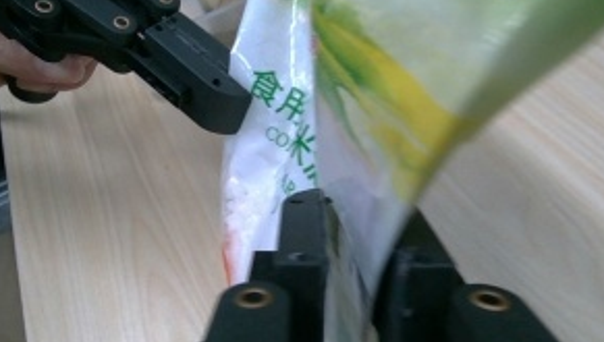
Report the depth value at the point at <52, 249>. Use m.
0.256
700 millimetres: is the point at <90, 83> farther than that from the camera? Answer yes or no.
No
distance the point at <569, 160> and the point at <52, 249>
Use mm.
288
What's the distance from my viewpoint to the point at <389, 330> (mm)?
78
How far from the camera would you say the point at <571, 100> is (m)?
0.260
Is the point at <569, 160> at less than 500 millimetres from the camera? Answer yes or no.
Yes
